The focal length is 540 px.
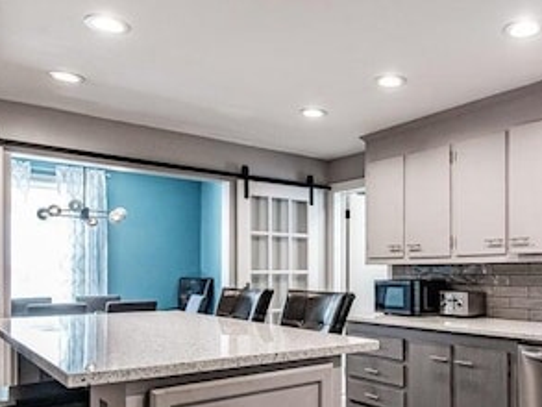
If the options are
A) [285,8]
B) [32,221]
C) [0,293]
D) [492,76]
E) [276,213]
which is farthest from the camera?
[32,221]

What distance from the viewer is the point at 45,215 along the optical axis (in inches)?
229

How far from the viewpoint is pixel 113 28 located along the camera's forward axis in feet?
9.46

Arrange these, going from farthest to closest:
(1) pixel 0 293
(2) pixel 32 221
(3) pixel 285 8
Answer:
(2) pixel 32 221 → (1) pixel 0 293 → (3) pixel 285 8

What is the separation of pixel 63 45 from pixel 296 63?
1151 millimetres

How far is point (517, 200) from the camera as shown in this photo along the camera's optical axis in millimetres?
3147

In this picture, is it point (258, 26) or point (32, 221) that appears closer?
point (258, 26)

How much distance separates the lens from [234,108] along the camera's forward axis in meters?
4.05

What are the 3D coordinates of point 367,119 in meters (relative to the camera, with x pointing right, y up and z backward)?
(0.74, 0.62, -4.11)

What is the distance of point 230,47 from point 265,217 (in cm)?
230

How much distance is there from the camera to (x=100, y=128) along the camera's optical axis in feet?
14.6

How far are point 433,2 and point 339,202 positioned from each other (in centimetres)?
318

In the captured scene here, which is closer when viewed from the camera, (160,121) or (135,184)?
(160,121)

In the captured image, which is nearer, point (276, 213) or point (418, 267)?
point (418, 267)

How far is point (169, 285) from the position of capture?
713 centimetres

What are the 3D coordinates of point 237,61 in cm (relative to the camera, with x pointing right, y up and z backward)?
(-15, 75, -320)

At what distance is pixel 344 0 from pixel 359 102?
53.4 inches

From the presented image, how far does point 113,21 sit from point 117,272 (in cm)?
458

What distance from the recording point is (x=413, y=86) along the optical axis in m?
3.35

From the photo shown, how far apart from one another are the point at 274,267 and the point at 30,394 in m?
3.00

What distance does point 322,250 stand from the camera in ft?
17.8

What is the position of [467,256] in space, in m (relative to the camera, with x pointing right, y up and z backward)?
(1.32, -0.35, -3.48)

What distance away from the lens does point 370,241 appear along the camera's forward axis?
14.3 ft
